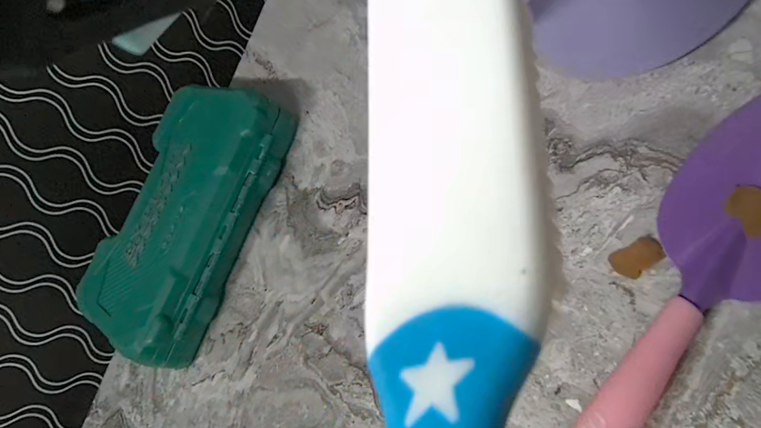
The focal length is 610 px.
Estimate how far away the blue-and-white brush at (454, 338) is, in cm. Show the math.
Actual span ≈ 3.0 cm
Edges: (365, 336), (540, 341)
Span in pixels = sqrt((540 - 365)^2 + (341 - 336)^2) = 175 px
Depth = focal length * actual span / span in pixels = 610 * 3.0 / 175 = 10.5 cm
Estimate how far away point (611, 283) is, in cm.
32.4
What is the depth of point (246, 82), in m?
0.686
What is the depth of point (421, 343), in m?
0.097
